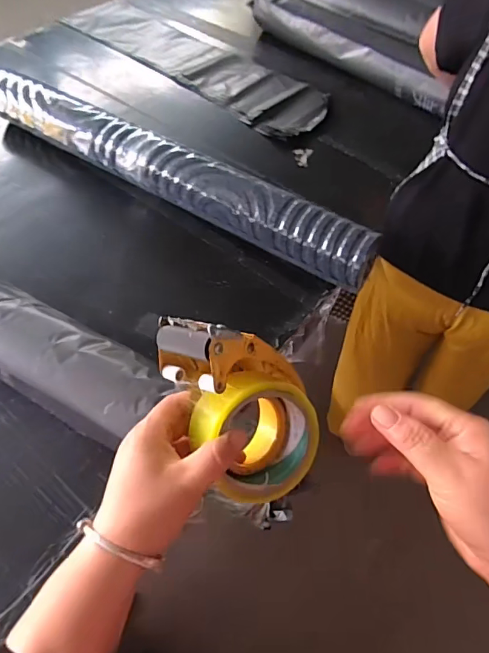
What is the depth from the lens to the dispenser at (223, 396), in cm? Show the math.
Opposite edges: (189, 319), (263, 503)
Actual size parallel to the image plane ≈ 15.5 cm
Apparent size = √((263 - 189)² + (503 - 319)²) = 198 px
Focal length ≈ 450 px
Distance from the camera = focal length · actual size / apparent size = 450 · 15.5 / 198 = 35.2 cm
